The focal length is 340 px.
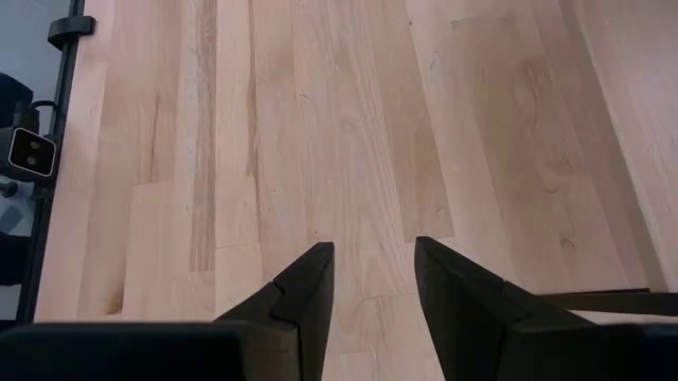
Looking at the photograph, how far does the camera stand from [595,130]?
0.347m

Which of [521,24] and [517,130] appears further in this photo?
[521,24]

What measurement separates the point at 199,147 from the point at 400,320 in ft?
0.908

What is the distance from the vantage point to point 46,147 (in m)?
0.371

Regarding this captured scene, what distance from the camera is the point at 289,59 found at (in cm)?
40.5

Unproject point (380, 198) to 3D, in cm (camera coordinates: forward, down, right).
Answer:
(34.5, 0.5, 4.2)

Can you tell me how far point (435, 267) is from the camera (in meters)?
0.086

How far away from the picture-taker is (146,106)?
0.403 metres

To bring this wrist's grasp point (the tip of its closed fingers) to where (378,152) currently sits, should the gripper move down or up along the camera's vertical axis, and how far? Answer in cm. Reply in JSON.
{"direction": "up", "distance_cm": 6.1}

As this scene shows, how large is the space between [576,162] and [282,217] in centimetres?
29.9

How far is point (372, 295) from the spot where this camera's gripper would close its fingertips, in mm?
223

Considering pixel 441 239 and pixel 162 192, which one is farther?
pixel 162 192

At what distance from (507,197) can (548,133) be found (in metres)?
0.083

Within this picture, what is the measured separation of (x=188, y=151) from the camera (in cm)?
38.0

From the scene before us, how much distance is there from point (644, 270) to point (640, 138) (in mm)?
132

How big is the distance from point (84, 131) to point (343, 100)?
1.006ft

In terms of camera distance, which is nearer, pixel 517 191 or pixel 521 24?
pixel 517 191

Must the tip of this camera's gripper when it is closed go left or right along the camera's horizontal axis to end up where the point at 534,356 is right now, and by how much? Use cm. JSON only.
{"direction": "right", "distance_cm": 1.8}

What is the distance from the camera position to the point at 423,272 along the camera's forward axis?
0.097 meters

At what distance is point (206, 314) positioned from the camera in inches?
12.82

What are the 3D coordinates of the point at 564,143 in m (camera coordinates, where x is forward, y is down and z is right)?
(0.346, -0.051, 0.228)

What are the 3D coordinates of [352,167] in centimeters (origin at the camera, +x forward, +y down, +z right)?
(35.8, -2.7, 1.4)

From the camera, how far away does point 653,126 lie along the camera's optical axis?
0.342 metres

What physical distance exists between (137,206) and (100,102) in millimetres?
151

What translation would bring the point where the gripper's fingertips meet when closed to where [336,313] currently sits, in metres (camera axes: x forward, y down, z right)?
(0.207, 0.092, -0.013)
